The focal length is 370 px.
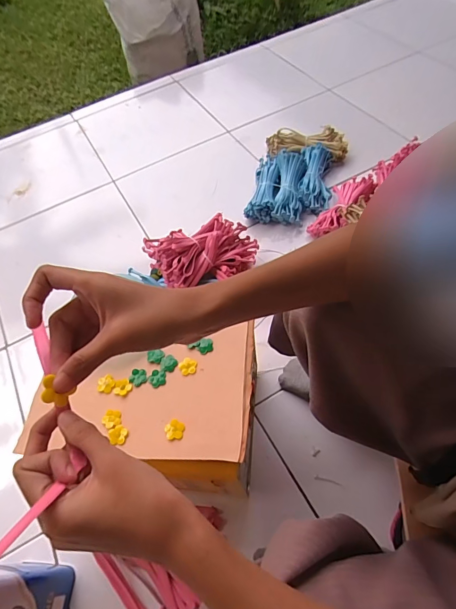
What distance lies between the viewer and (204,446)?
1.439ft

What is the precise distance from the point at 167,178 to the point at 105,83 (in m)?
1.172

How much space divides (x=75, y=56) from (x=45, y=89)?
0.984 ft

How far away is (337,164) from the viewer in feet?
3.284

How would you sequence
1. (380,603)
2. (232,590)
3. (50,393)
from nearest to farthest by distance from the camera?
(232,590), (50,393), (380,603)

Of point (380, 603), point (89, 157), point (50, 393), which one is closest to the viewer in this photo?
point (50, 393)

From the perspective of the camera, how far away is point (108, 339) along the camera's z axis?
0.243 meters

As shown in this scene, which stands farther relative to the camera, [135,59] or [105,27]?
[105,27]

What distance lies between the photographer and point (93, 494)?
0.722 feet

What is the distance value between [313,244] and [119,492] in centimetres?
23.0

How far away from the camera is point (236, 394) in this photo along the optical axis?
46.5cm

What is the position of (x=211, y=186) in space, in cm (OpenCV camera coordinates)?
(-4.9, -34.7, 109.5)

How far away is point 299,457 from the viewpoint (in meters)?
0.650

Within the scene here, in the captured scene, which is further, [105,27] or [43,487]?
[105,27]

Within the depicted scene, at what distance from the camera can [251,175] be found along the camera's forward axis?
108.6 centimetres

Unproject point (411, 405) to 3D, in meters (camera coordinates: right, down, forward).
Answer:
(0.186, 0.102, 0.378)

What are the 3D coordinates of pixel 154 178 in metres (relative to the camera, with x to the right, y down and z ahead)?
(-0.209, -0.358, 1.062)

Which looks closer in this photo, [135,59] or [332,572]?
[332,572]

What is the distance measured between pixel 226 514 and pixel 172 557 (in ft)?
1.434

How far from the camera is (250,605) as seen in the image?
0.702 ft

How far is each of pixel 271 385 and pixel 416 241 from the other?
48.2cm

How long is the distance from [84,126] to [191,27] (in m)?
0.647

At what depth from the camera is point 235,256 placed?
2.683ft
